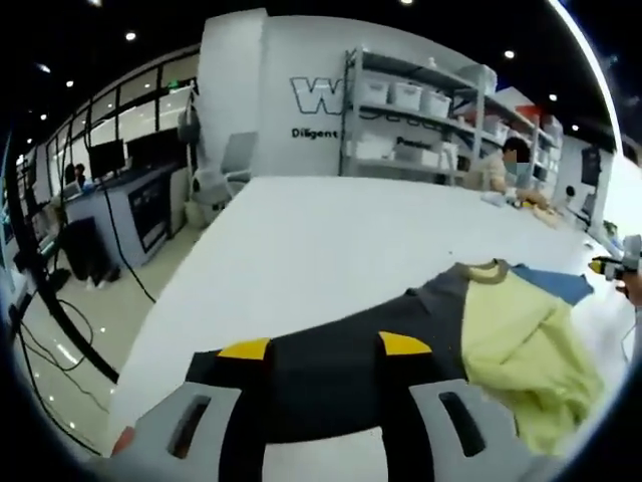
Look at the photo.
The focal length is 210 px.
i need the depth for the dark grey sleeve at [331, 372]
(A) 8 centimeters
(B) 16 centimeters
B
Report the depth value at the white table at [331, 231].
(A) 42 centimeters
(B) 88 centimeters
A
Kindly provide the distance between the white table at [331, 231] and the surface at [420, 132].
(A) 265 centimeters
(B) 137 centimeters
A
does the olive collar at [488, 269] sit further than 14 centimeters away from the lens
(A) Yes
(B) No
A
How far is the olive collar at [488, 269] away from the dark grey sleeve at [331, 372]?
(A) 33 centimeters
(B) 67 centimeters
A
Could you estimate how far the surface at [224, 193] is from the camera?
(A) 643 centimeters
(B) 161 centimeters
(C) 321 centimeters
B
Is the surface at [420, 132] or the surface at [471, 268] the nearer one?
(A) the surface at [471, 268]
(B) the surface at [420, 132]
A
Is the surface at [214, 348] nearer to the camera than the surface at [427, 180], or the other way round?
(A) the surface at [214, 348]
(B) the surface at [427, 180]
A
